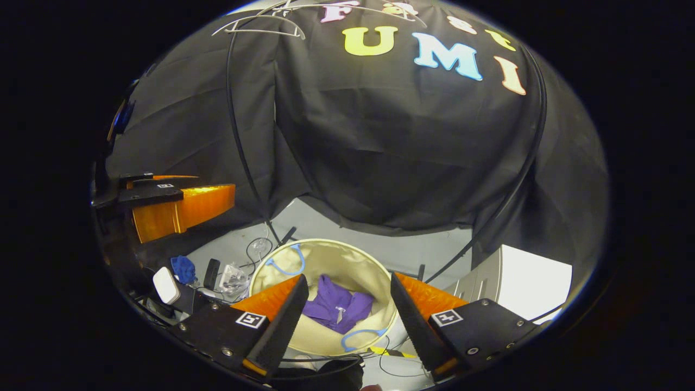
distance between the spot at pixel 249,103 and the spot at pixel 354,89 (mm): 586
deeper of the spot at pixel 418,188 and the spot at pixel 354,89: spot at pixel 418,188
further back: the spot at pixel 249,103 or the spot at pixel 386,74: spot at pixel 249,103
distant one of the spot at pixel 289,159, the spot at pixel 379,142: spot at pixel 289,159
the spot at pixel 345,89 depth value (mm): 647
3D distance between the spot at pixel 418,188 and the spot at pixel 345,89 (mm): 644
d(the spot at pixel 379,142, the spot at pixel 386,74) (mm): 371
